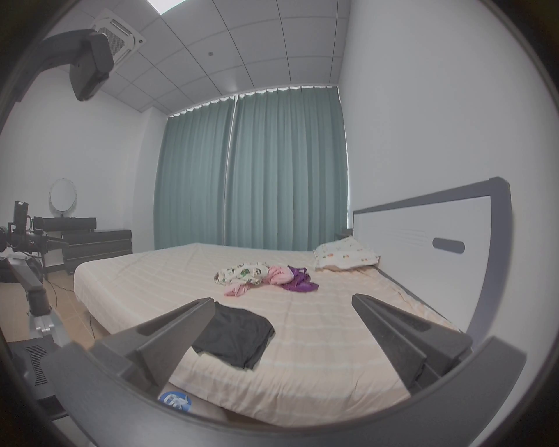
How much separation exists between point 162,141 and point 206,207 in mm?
1885

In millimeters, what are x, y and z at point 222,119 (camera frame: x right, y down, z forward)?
(-944, -1748, 2115)

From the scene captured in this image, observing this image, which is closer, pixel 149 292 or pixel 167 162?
pixel 149 292

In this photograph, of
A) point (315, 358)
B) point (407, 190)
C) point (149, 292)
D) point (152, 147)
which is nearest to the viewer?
point (315, 358)

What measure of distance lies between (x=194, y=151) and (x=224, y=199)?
42.51 inches

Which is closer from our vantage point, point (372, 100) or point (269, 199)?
point (372, 100)

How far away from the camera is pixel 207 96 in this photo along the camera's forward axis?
6.584 feet

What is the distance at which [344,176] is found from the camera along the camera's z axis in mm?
1850

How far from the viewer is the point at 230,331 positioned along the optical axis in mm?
353

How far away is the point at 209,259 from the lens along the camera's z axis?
1180 millimetres

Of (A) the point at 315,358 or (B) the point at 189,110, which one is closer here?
(A) the point at 315,358

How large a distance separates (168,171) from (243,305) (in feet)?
9.41

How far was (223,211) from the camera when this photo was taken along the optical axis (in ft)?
6.98

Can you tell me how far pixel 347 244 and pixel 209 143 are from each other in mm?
2472

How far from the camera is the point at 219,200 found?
2.13m

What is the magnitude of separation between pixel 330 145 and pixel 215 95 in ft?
7.15

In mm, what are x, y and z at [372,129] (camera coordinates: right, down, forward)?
(744, -748, 956)

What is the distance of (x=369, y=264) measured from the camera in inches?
34.98

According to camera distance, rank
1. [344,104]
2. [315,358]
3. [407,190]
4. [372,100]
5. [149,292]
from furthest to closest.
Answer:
[344,104] > [372,100] > [407,190] > [149,292] > [315,358]

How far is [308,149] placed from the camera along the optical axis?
1923 mm

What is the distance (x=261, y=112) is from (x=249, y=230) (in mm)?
1836

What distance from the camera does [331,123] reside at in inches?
72.86

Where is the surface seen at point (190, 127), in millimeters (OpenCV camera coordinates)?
(-1620, -1778, 2225)
